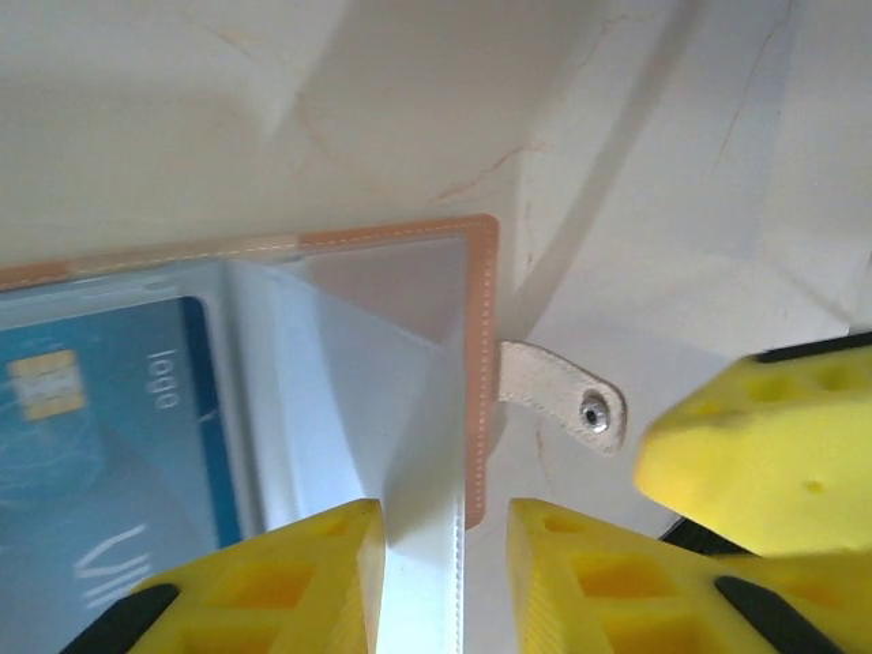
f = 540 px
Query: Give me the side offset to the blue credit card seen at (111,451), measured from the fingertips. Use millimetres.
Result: 61 mm to the left, roughly.
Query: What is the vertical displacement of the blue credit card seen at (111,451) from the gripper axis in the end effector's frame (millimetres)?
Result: Offset is 10 mm up.
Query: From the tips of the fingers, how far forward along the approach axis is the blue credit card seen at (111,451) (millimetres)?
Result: 8 mm along the approach axis.
